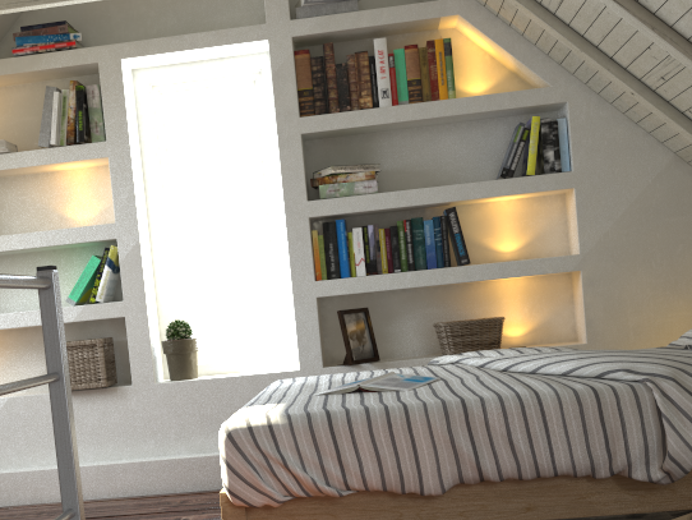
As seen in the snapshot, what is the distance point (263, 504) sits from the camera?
267 cm

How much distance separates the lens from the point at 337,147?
4.77 meters

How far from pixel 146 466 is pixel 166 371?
47cm

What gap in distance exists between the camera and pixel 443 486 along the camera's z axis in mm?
2660

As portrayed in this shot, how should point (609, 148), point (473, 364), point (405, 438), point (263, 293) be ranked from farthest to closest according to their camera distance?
point (263, 293) > point (609, 148) > point (473, 364) > point (405, 438)

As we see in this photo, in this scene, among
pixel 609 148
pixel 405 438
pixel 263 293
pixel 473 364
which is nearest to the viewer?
pixel 405 438

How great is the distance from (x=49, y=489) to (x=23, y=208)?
1221 mm

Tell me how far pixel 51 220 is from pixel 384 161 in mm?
1440

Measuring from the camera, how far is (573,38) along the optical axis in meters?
4.07

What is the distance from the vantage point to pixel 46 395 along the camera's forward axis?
456 centimetres

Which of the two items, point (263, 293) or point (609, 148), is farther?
point (263, 293)

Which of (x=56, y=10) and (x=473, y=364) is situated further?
(x=56, y=10)

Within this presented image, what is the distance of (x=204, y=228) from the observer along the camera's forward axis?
4.93 m

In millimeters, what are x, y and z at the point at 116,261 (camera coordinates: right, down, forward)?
(-954, 3, 4641)

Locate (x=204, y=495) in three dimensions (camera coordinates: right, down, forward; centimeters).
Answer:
(-56, 93, 436)

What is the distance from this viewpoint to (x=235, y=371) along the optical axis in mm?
4747

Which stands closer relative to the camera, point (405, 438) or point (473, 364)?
point (405, 438)

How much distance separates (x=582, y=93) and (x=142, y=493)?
234cm

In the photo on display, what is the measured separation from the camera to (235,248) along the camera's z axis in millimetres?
4925

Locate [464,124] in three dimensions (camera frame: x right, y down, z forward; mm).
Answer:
(475, -544, 4757)

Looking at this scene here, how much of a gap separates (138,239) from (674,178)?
6.93 ft

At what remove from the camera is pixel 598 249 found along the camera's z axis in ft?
14.8

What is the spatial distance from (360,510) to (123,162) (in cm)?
232
